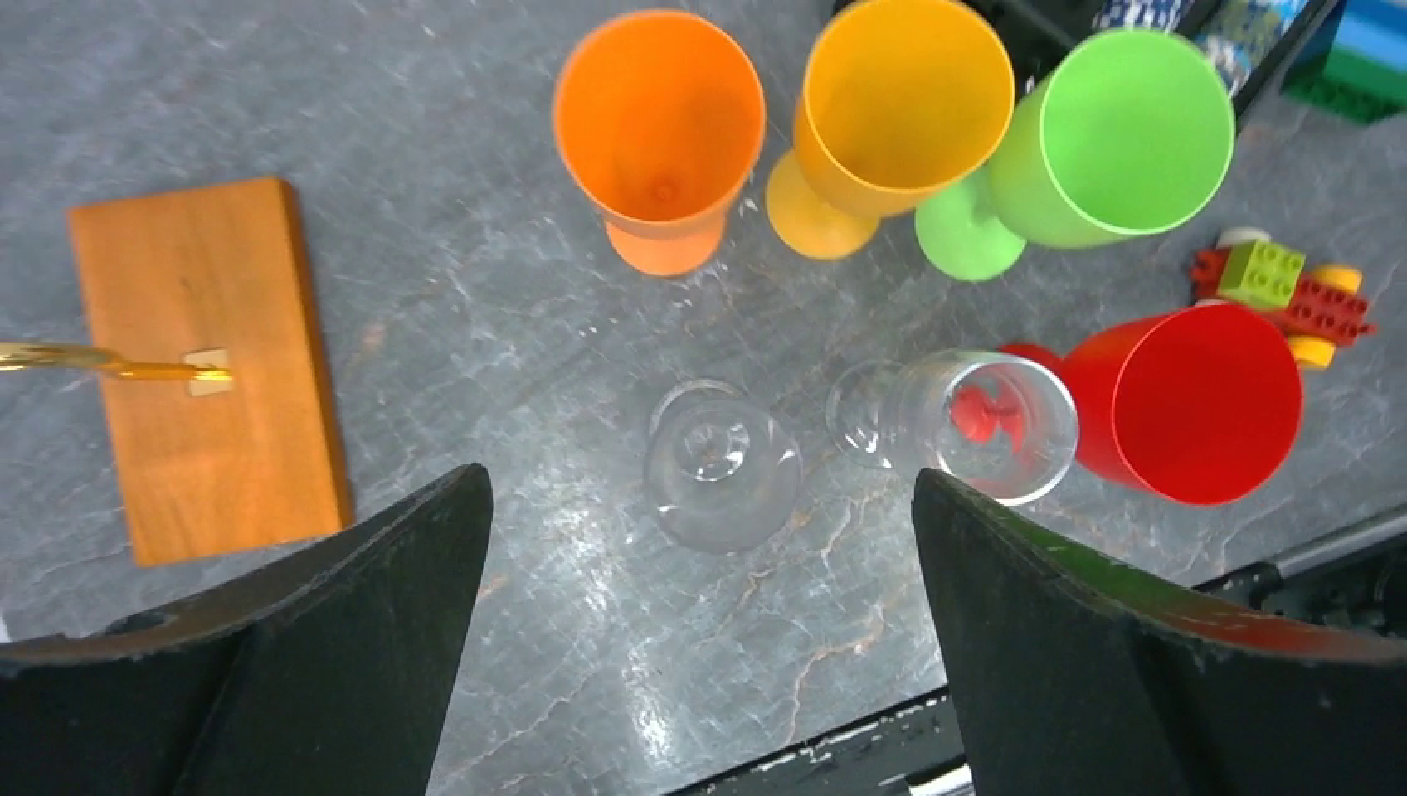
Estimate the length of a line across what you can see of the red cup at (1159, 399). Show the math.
Real size ≈ 7.8 cm
Edges: (1143, 321), (1181, 501)
Size in the image = √((1181 - 1143)² + (501 - 321)²) = 184 px
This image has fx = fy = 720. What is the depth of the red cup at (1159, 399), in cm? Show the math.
Depth = focal length × real size / size in the image = 720 × 7.8 / 184 = 30.5 cm
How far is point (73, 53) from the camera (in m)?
0.424
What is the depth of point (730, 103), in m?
0.301
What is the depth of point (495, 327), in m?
0.439
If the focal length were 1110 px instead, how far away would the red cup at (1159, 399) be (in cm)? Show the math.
Depth = focal length × real size / size in the image = 1110 × 7.8 / 184 = 47.1 cm
